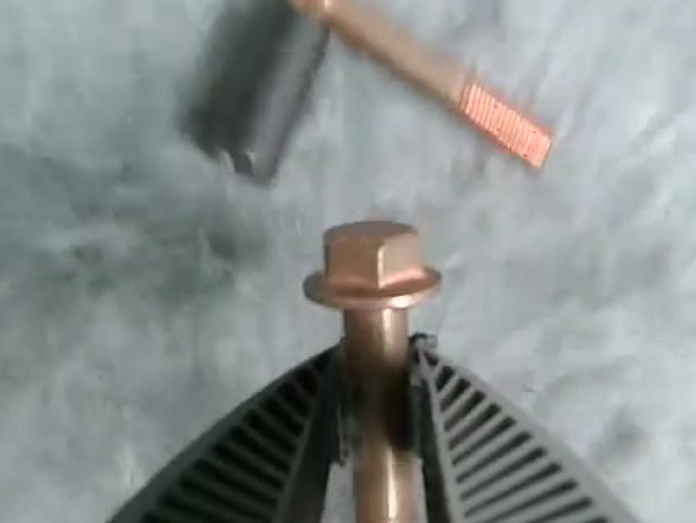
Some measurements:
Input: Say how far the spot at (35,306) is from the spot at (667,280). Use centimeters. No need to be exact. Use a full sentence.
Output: The distance from the spot at (35,306) to the spot at (667,280) is 16 cm.
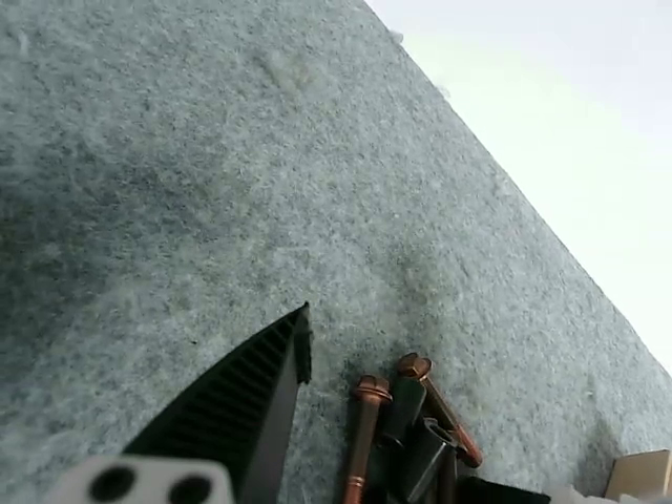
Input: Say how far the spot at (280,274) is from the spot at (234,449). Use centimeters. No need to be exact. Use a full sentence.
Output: The distance from the spot at (280,274) to the spot at (234,449) is 14 cm.
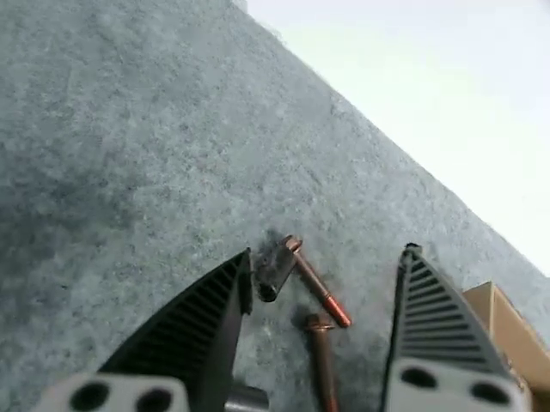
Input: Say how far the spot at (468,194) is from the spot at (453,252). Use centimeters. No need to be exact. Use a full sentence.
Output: The distance from the spot at (468,194) to the spot at (453,252) is 14 cm.
